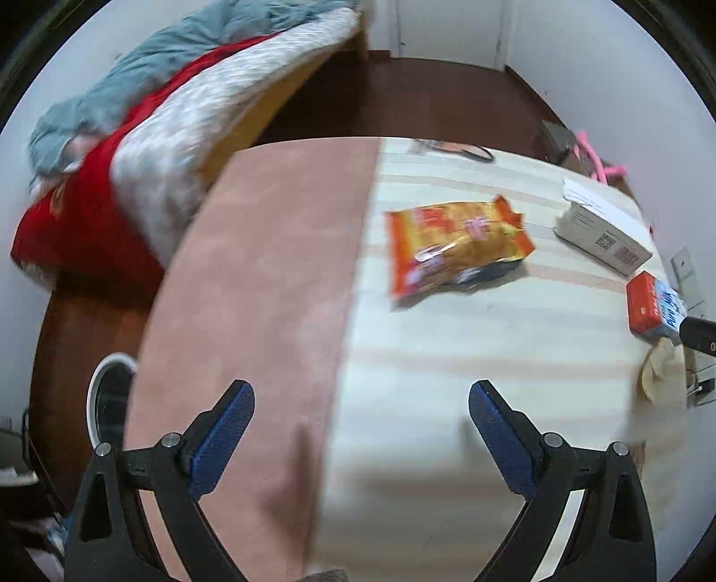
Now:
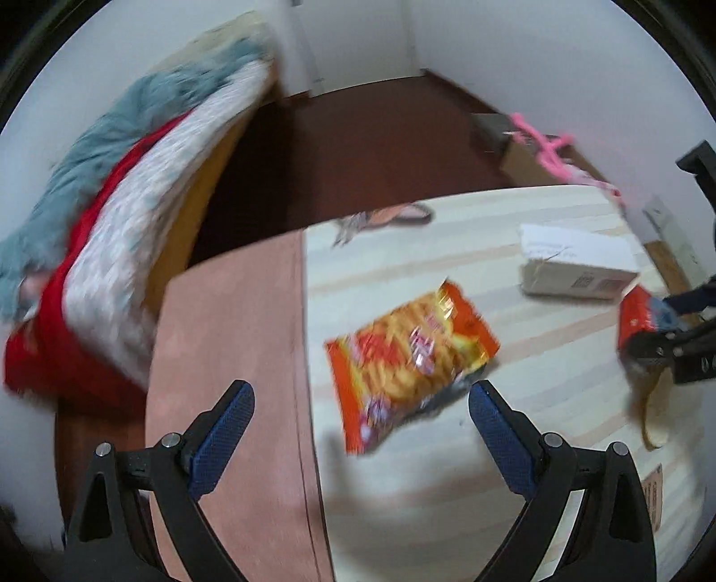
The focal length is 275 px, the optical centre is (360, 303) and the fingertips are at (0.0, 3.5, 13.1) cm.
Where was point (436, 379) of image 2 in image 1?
[481, 253]
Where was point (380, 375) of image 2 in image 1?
[435, 236]
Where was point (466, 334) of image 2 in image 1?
[513, 225]
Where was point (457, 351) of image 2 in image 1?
[503, 233]
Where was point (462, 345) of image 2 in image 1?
[509, 231]
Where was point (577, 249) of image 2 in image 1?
[606, 211]
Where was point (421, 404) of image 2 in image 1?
[462, 276]
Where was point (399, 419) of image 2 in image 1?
[442, 281]
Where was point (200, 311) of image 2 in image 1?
[265, 176]
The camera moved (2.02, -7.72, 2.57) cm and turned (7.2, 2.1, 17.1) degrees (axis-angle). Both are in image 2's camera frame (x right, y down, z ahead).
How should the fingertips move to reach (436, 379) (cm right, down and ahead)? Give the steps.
Match in image 1: (481, 253)
Lens distortion: too large to triangulate
Estimated depth ≈ 14.8 cm
Right of the camera ≈ 4.3 cm
Down from the camera ≈ 4.3 cm
Offset = (right, down, depth) - fingertips = (4.3, 4.3, 14.8) - (0.0, 3.5, 13.1) = (4.3, 0.8, 1.7) cm
Between the fingers? maybe
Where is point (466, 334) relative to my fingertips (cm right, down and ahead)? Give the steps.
Match in image 1: (513, 225)
Lens distortion: too large to triangulate
Estimated depth ≈ 15.2 cm
Right of the camera ≈ 6.2 cm
Down from the camera ≈ 1.8 cm
Offset = (right, down, depth) - fingertips = (6.2, 1.8, 15.2) - (0.0, 3.5, 13.1) = (6.2, -1.7, 2.1) cm
Between the fingers? no
